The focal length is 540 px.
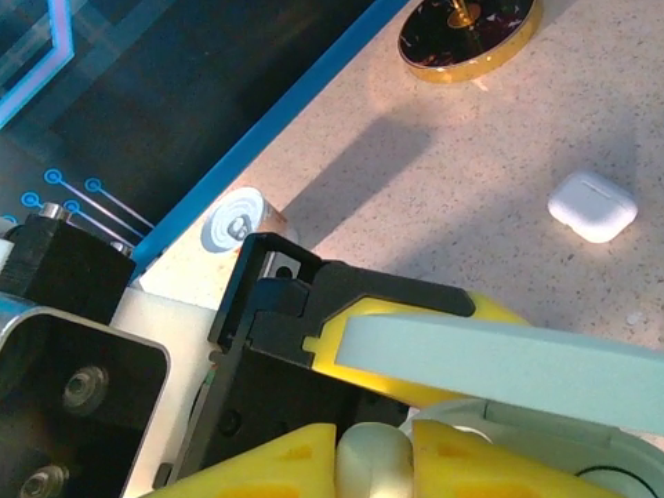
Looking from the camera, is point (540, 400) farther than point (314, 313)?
No

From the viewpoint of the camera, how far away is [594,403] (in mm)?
58

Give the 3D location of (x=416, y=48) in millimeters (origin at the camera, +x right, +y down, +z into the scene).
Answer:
(91, -216, 578)

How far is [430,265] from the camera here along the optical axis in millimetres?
449

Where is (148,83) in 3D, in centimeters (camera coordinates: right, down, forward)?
(-21.1, -19.2, 63.7)

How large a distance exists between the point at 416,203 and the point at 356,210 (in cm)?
6.4

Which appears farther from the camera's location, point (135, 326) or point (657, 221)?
point (657, 221)

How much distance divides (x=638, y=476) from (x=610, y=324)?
0.985 feet

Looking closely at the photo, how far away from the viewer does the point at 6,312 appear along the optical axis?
3.50 inches

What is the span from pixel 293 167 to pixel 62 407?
1.757 feet

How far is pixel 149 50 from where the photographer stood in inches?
24.41

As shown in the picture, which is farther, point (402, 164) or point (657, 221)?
point (402, 164)

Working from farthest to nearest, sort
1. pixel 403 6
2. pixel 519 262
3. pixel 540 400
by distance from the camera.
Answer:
1. pixel 403 6
2. pixel 519 262
3. pixel 540 400

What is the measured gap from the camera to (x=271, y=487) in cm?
7.1

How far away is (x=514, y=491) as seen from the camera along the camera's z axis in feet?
0.226

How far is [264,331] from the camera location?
5.27 inches

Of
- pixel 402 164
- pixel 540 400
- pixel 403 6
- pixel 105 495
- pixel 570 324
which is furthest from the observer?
pixel 403 6

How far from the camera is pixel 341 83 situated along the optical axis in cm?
65.5

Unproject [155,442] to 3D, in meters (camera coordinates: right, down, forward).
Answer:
(-0.045, 0.050, 0.141)

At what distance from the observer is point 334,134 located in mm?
609

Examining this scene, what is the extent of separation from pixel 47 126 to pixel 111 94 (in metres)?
0.075

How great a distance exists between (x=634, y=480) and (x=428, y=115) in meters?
0.499

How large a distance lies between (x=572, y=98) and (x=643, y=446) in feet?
1.447
